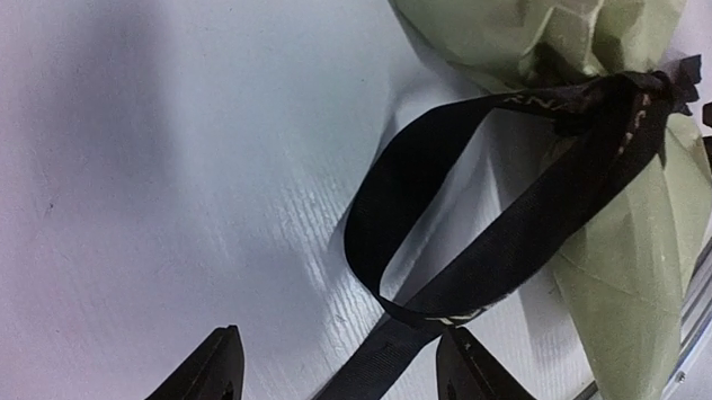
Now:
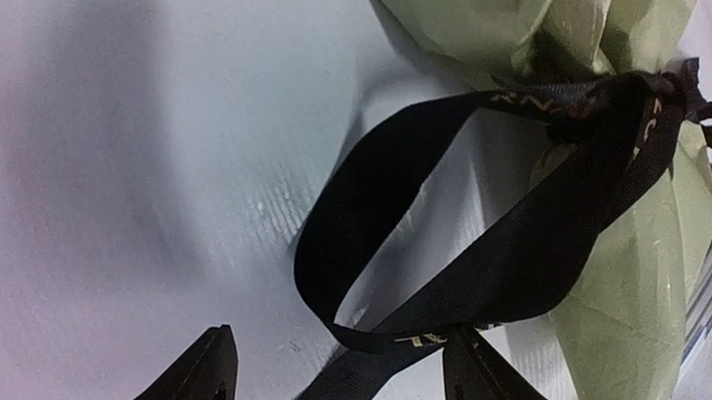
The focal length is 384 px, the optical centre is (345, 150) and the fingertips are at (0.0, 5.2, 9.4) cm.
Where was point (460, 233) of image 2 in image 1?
[480, 216]
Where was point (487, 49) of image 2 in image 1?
[498, 58]
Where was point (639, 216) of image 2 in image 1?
[633, 197]
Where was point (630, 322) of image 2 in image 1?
[630, 291]
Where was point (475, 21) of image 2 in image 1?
[487, 36]
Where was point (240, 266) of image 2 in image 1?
[296, 245]
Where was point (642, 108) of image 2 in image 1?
[632, 103]
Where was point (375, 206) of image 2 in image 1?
[409, 191]
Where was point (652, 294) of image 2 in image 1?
[649, 265]
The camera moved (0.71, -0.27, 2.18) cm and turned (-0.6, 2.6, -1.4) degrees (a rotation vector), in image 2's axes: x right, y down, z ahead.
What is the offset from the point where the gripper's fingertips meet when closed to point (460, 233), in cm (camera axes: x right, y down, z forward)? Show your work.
In image 1: (480, 216)
Lens distortion: small
Without the rotation = (480, 216) rotated by (0.6, -2.6, 1.4) degrees = (459, 214)
Parallax in y = 214 − 233 = -19 px
Pixels from centre = 214 − 150 = 64 px
Depth = (focal length × move down − pixels from centre × move ahead) ÷ parallax = (384 × (-0.27) − 64 × 2.18) ÷ (-19) = (-103.68 − 139.52) ÷ (-19) = -243.2 ÷ (-19) = 12.8 cm
Right of the camera ≈ 4.0 cm
Down from the camera ≈ 2.9 cm
Offset = (right, down, depth) − fingertips = (4.0, 2.9, 12.8) − (0.0, 5.2, 9.4) = (4.0, -2.3, 3.4) cm
Between the fingers? no
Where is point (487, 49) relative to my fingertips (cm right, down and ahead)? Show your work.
In image 1: (498, 58)
Lens distortion: small
Without the rotation = (498, 58) rotated by (0.6, -2.6, 1.4) degrees = (481, 59)
Parallax in y = 59 − 49 = 10 px
Pixels from centre = 59 − 150 = -91 px
Depth = (focal length × move down − pixels from centre × move ahead) ÷ parallax = (384 × (-0.27) − (-91) × 2.18) ÷ 10 = (-103.68 − (-198.38)) ÷ 10 = 94.7 ÷ 10 = 9.5 cm
Right of the camera ≈ 3.7 cm
Down from the camera ≈ -2.7 cm
Offset = (right, down, depth) − fingertips = (3.7, -2.7, 9.5) − (0.0, 5.2, 9.4) = (3.7, -7.9, 0.1) cm
Between the fingers? no
